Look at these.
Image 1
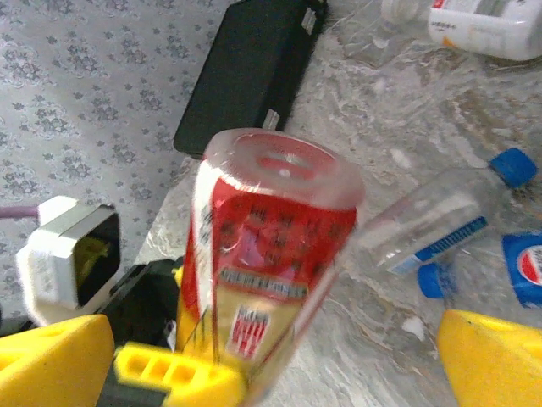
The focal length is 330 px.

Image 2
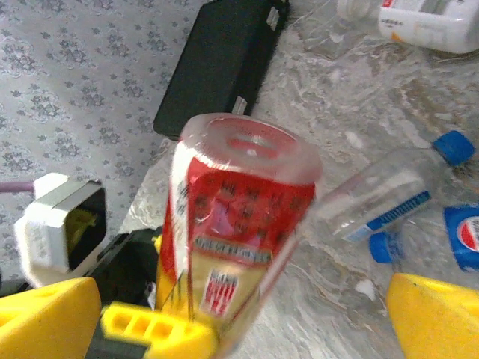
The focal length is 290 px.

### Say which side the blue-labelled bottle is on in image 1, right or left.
Right

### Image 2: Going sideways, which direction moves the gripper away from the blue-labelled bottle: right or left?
Left

